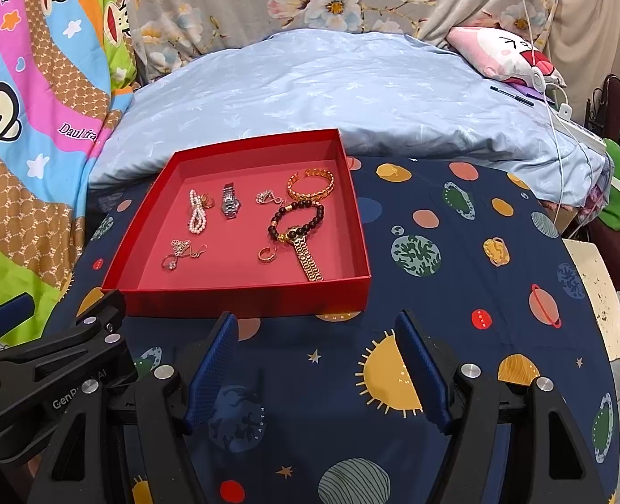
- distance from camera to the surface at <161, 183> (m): 0.321
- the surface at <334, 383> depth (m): 0.190
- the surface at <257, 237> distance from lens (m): 0.293
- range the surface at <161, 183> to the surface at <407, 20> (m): 1.089
